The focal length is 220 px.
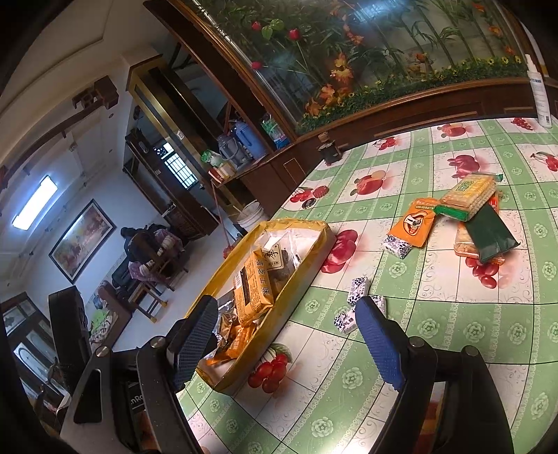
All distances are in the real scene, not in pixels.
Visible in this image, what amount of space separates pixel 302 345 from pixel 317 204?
1.056 ft

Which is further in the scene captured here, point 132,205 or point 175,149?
point 132,205

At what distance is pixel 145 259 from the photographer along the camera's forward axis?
2725mm

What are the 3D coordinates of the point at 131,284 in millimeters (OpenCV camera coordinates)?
(-3171, 904, 3550)

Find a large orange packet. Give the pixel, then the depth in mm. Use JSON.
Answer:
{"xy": [252, 290], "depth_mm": 275}

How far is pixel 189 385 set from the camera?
0.275 m

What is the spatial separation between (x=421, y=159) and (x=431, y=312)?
334mm

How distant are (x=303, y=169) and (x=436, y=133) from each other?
123.1 cm

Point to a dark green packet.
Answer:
(490, 234)

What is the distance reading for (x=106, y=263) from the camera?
3558mm

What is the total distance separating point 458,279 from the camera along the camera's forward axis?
0.168 metres

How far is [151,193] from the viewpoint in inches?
166.05

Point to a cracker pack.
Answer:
[468,195]

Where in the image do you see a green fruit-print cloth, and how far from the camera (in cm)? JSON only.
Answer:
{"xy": [435, 335], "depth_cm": 14.9}

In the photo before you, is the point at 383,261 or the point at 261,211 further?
the point at 261,211

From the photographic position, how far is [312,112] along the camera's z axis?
1.268 meters

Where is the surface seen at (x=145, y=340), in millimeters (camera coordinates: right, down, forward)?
(-1901, 1365, 2250)

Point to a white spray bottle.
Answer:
[538, 94]

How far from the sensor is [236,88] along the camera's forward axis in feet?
4.463

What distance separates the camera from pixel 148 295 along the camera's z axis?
3.355 m

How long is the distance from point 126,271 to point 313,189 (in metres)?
4.755

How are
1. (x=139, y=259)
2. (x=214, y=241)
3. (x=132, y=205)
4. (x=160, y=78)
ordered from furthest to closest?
1. (x=132, y=205)
2. (x=214, y=241)
3. (x=139, y=259)
4. (x=160, y=78)

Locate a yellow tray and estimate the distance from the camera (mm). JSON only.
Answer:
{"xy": [310, 265], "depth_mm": 301}
